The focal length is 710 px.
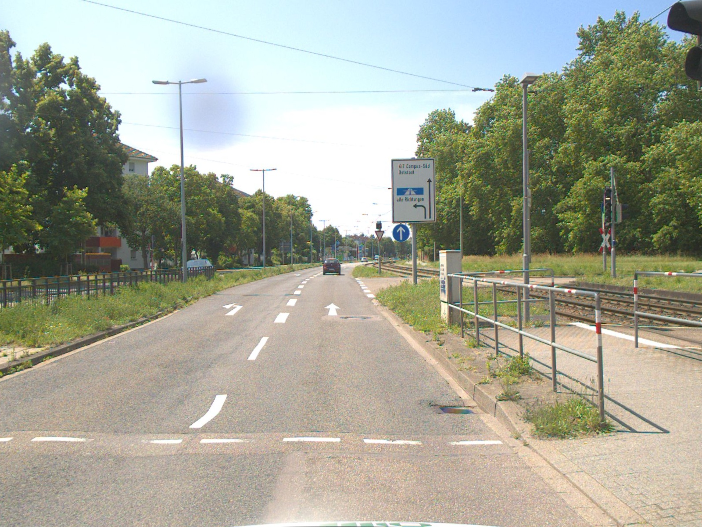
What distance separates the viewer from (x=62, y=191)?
2114 inches

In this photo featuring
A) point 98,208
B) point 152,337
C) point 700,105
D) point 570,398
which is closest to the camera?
point 570,398

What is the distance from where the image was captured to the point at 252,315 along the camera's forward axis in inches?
739

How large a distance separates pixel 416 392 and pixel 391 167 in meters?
16.3

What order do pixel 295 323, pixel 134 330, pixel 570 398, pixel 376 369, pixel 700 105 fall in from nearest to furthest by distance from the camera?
pixel 570 398, pixel 376 369, pixel 134 330, pixel 295 323, pixel 700 105

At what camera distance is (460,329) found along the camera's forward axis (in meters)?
12.9

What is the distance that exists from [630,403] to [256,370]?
4856mm

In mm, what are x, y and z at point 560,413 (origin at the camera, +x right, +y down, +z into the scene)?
(1841, 1257, 6267)

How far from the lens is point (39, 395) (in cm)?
800

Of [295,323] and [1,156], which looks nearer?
[295,323]

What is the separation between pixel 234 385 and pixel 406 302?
34.7 ft

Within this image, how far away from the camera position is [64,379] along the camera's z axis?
899 centimetres

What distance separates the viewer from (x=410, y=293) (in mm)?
20832

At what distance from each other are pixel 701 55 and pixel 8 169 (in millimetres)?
45098

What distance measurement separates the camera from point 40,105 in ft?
174

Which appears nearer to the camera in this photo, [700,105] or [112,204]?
[112,204]

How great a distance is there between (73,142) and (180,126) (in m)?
28.1

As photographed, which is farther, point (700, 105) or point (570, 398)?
point (700, 105)

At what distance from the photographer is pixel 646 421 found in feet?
20.3

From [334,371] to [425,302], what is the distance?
8.62 metres

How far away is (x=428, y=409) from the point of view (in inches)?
291

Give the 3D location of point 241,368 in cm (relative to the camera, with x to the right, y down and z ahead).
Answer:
(-153, 140, 989)

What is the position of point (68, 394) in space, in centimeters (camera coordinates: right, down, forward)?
(-318, 141, 792)
